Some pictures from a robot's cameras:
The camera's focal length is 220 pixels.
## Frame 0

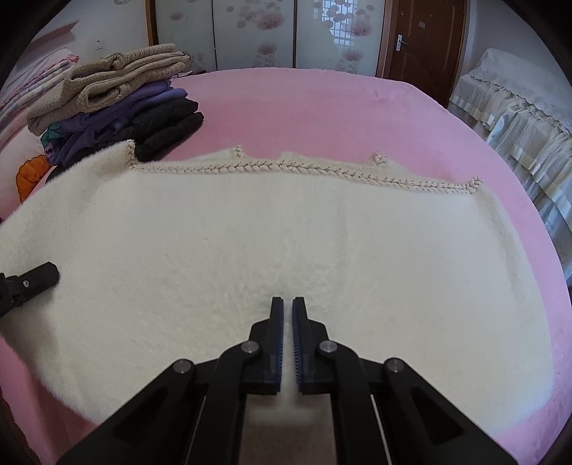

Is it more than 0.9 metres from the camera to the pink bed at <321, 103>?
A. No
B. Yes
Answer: A
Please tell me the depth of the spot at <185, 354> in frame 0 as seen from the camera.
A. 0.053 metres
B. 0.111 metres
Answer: B
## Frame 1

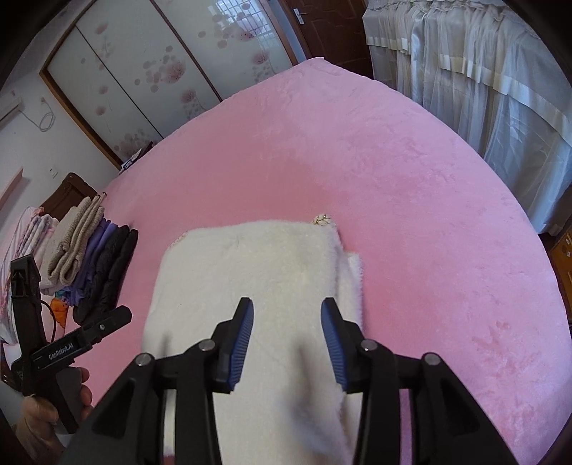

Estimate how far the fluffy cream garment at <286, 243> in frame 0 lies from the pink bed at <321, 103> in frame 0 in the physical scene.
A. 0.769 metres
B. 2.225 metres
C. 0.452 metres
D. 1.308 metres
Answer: C
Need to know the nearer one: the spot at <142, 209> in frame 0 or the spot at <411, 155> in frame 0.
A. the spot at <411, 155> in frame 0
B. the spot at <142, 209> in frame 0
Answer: B
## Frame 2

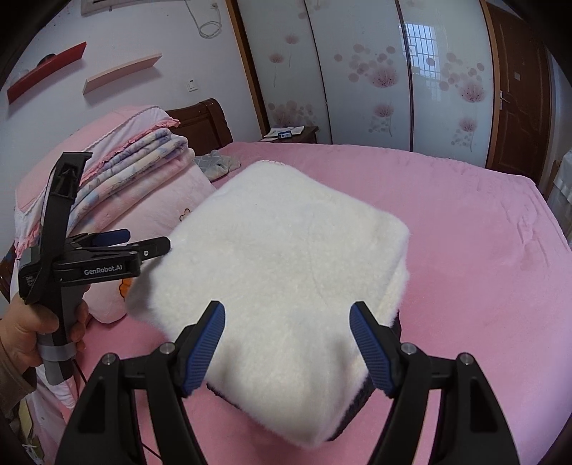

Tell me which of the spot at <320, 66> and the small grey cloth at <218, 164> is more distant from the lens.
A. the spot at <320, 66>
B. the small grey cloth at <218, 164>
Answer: A
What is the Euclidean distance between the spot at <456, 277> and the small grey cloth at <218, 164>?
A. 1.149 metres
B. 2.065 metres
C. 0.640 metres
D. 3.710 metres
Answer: A
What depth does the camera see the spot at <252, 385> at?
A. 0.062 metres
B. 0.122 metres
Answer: B
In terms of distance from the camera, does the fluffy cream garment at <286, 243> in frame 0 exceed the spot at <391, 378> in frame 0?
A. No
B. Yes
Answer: B
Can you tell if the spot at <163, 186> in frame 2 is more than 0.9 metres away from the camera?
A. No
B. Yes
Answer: A
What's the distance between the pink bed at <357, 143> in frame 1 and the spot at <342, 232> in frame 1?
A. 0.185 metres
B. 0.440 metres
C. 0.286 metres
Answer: A
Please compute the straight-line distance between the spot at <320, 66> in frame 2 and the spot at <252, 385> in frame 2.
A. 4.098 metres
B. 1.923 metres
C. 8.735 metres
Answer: B
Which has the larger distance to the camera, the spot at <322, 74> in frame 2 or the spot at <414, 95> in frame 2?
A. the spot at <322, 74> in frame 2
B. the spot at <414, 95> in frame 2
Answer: A
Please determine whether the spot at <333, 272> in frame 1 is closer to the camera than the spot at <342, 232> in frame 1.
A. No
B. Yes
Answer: B
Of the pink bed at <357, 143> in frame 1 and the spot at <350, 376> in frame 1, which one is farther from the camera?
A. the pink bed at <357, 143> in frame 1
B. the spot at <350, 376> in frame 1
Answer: A
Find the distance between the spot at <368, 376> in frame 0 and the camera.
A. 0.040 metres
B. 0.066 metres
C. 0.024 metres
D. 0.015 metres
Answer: B
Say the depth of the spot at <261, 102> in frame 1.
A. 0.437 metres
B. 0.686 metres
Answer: B
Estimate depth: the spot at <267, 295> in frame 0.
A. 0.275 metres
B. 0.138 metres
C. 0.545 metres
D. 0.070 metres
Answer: B
